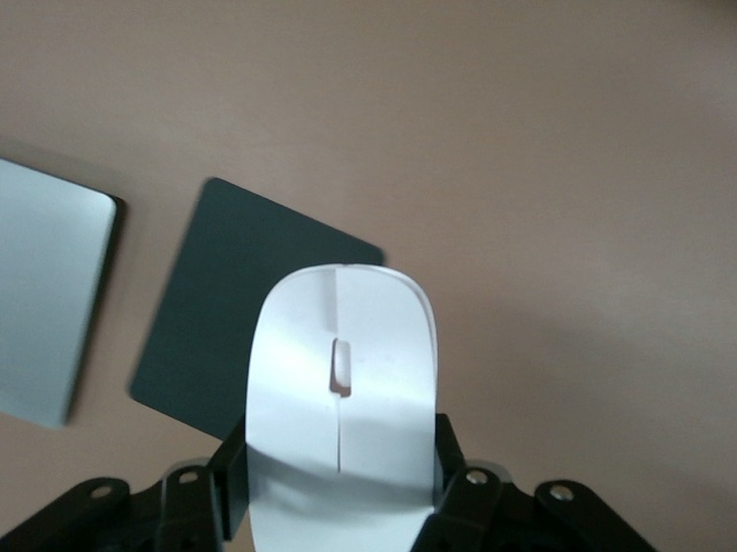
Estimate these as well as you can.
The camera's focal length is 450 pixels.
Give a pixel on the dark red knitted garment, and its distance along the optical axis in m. No dark red knitted garment in view, so I can't say.
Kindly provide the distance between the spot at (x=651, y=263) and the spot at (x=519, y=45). 0.201 m
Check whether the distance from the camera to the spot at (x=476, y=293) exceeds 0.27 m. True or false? true
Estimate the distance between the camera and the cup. No cup in view, so I can't say.
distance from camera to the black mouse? I can't tell, because I don't see any black mouse.
